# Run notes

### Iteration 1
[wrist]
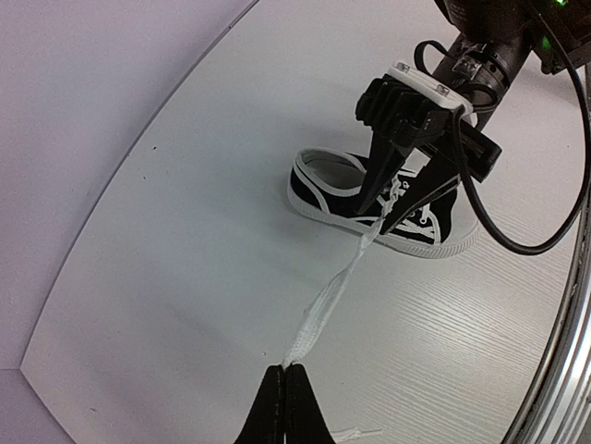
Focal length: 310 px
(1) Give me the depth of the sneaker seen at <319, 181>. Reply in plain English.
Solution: The sneaker seen at <319, 181> lies at roughly 0.331 metres from the camera.

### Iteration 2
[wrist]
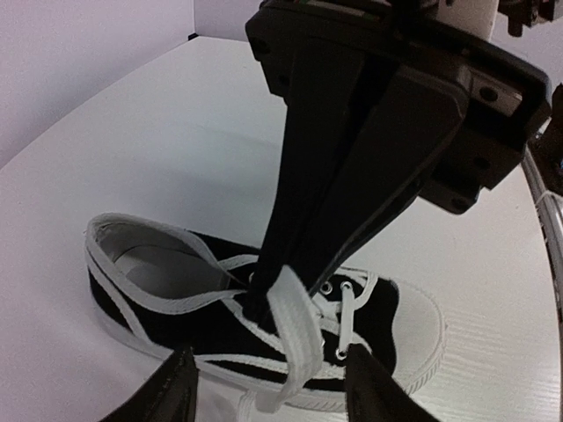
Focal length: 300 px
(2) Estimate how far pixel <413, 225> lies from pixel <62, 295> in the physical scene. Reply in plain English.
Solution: Measured point to point, pixel <62, 295> and pixel <413, 225> are 0.326 metres apart.
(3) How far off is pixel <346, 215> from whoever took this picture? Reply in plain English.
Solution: The distance between the lens and pixel <346, 215> is 0.071 metres.
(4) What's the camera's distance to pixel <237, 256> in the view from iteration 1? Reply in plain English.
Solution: The z-distance from the camera to pixel <237, 256> in the view from iteration 1 is 0.401 metres.
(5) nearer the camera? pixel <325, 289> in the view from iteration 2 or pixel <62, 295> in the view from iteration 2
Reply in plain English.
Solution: Depth-wise, of pixel <325, 289> in the view from iteration 2 and pixel <62, 295> in the view from iteration 2, the nearer is pixel <325, 289> in the view from iteration 2.

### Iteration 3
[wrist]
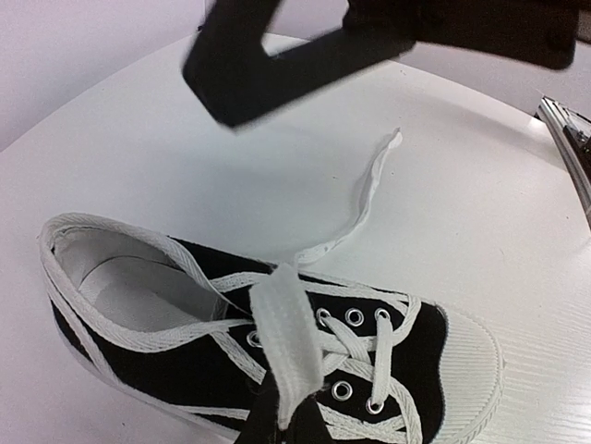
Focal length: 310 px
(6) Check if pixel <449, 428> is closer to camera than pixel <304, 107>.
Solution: yes

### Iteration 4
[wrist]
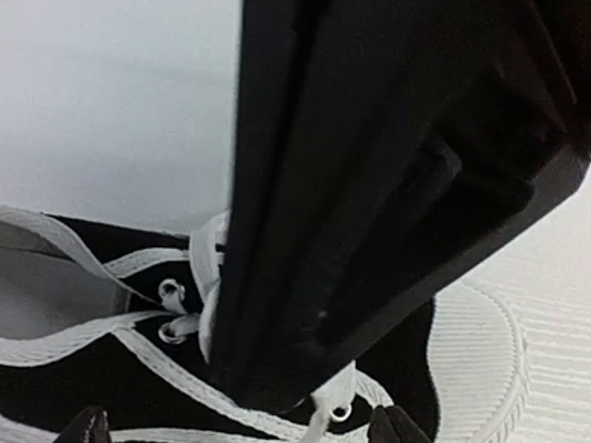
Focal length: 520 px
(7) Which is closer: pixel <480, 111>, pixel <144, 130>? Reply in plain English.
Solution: Measured from the camera, the closer of pixel <480, 111> and pixel <144, 130> is pixel <480, 111>.
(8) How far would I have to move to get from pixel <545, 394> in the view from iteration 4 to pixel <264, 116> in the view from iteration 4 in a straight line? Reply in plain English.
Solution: Between pixel <545, 394> in the view from iteration 4 and pixel <264, 116> in the view from iteration 4, the distance is 0.203 metres.
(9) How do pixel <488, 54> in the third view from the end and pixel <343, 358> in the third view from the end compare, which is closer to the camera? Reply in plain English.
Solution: Looking at pixel <488, 54> in the third view from the end and pixel <343, 358> in the third view from the end, the camera sits closer to pixel <488, 54> in the third view from the end.
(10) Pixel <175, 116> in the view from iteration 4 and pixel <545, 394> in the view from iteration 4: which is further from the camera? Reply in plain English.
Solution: Comparing pixel <175, 116> in the view from iteration 4 with pixel <545, 394> in the view from iteration 4, the object at greater depth is pixel <175, 116> in the view from iteration 4.
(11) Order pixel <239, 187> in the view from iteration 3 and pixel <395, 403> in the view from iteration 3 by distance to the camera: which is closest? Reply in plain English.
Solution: Comparing pixel <239, 187> in the view from iteration 3 and pixel <395, 403> in the view from iteration 3, the smaller distance from the camera belongs to pixel <395, 403> in the view from iteration 3.
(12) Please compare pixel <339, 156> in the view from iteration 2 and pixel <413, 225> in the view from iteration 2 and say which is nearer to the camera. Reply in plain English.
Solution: Of pixel <339, 156> in the view from iteration 2 and pixel <413, 225> in the view from iteration 2, the lower depth value goes to pixel <339, 156> in the view from iteration 2.
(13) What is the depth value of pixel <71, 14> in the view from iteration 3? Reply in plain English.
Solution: Relative to the camera, pixel <71, 14> in the view from iteration 3 sits at a depth of 0.322 metres.
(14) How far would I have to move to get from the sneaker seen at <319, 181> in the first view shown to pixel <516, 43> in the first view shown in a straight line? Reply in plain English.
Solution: Between the sneaker seen at <319, 181> in the first view shown and pixel <516, 43> in the first view shown, the distance is 0.233 metres.
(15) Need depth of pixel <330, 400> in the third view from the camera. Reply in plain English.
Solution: The camera sees pixel <330, 400> in the third view at a depth of 0.113 metres.
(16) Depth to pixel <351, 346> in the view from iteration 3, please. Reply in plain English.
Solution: Pixel <351, 346> in the view from iteration 3 lies at roughly 0.122 metres from the camera.
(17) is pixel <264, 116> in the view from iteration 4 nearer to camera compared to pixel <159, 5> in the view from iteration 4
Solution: yes
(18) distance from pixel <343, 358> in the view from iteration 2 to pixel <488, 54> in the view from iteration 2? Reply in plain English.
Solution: From pixel <343, 358> in the view from iteration 2 to pixel <488, 54> in the view from iteration 2 it is 0.156 metres.
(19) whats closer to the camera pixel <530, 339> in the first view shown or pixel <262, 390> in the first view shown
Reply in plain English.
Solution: The nearer to the camera, of pixel <530, 339> in the first view shown and pixel <262, 390> in the first view shown, is pixel <262, 390> in the first view shown.
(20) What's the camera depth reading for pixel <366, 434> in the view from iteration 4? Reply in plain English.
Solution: Pixel <366, 434> in the view from iteration 4 lies at roughly 0.153 metres from the camera.
